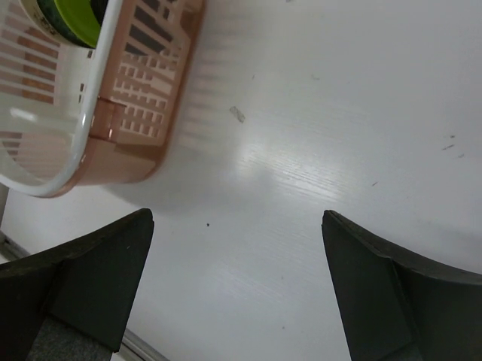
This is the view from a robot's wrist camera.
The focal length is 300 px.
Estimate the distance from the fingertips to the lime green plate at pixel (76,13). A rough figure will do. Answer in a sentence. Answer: The separation between the fingertips and the lime green plate measures 0.43 m.
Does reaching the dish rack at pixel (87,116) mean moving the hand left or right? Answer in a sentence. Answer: Relative to the end effector, the dish rack falls on the left.
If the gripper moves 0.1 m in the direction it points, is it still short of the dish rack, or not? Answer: Yes
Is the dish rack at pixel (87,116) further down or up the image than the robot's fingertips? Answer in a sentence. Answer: In the image, the dish rack at pixel (87,116) appears further up.
